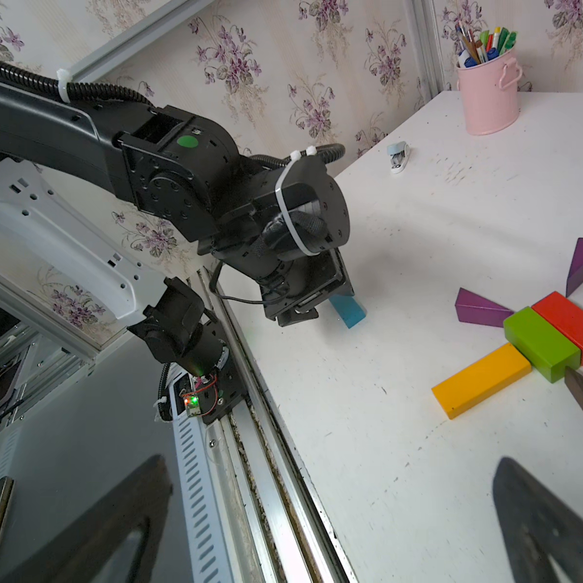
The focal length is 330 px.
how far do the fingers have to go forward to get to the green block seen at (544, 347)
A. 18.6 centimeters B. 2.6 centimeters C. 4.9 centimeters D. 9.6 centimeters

A. 18.6 centimeters

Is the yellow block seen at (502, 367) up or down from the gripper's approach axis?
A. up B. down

B. down

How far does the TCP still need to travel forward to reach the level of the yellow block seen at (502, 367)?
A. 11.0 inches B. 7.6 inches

B. 7.6 inches

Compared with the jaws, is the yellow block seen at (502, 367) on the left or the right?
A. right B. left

A. right

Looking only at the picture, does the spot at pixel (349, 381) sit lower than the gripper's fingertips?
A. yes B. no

B. no

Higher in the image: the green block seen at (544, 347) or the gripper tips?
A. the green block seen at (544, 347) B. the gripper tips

A. the green block seen at (544, 347)

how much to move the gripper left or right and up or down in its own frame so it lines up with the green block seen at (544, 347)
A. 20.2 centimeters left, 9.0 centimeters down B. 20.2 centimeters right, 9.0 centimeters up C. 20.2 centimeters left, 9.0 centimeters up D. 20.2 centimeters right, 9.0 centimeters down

D. 20.2 centimeters right, 9.0 centimeters down

